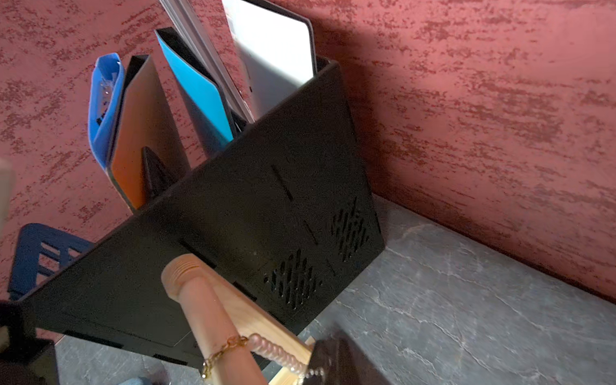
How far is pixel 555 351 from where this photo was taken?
26.1 cm

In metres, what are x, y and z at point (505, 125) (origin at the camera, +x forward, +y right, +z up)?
(0.239, 0.182, 0.057)

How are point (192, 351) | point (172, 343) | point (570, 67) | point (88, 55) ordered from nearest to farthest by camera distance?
point (570, 67)
point (172, 343)
point (192, 351)
point (88, 55)

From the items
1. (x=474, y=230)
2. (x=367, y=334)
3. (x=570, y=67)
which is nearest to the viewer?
(x=570, y=67)

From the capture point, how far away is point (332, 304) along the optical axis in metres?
0.380

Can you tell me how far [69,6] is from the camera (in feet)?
1.470

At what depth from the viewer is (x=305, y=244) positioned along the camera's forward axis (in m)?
0.288

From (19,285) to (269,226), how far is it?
0.516ft

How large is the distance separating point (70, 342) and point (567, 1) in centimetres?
76.8

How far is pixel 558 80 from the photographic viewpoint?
0.619 feet

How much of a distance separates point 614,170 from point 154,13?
2.180 feet

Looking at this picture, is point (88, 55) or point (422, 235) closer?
point (422, 235)

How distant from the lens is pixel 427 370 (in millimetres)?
293

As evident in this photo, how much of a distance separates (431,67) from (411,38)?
3.1cm

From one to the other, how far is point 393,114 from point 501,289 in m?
0.240

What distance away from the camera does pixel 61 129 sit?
0.486 metres

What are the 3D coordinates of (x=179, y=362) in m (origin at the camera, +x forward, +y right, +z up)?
(0.262, -0.119, -0.148)

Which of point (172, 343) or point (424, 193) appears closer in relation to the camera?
point (172, 343)

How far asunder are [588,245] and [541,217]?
4.7 cm

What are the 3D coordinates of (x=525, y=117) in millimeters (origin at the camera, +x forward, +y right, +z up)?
(221, 186, 60)

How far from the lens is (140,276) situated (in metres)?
0.196

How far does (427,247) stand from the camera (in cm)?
37.9

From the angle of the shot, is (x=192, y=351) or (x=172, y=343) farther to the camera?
(x=192, y=351)
